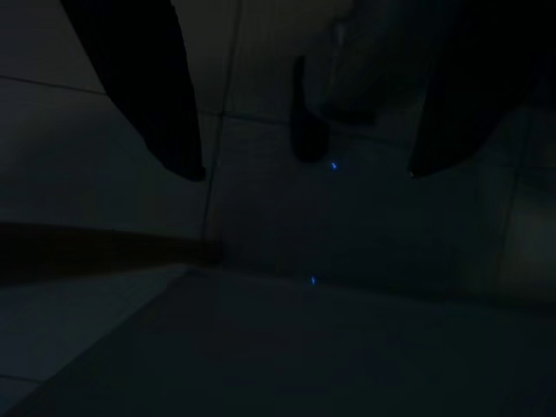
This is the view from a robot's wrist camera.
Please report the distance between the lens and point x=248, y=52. about 59.9 cm
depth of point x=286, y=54 about 59.9 cm
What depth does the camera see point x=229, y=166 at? about 61.7 cm
